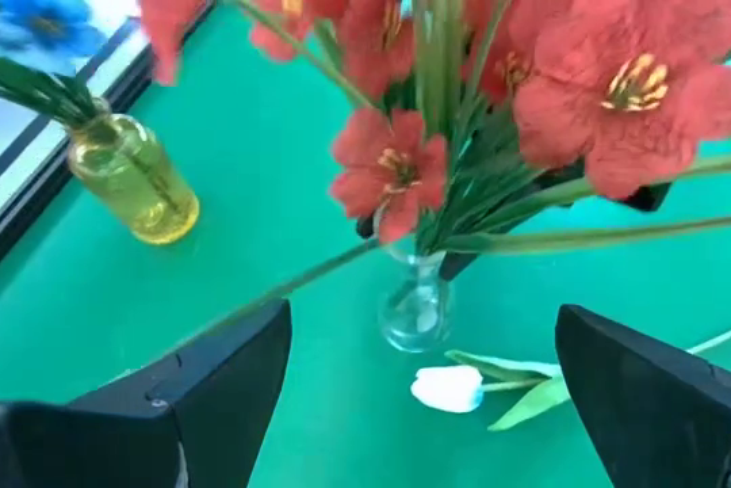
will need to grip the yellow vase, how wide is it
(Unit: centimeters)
6.1
